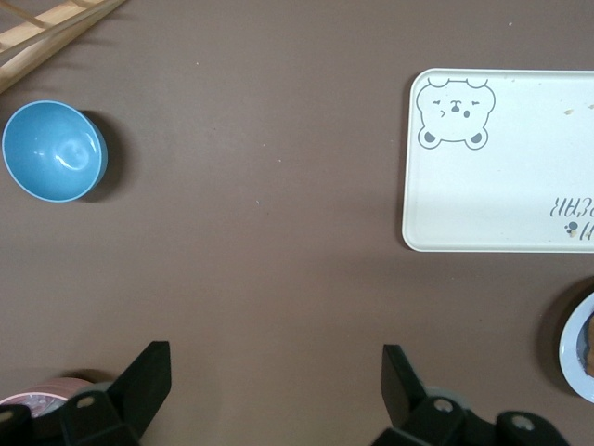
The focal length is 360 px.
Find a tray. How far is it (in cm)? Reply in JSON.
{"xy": [499, 152], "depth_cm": 53.5}
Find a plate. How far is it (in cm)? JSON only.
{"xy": [574, 336], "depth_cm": 55.9}
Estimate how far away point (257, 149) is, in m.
0.535
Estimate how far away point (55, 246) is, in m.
0.559
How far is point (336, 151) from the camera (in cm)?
53.7
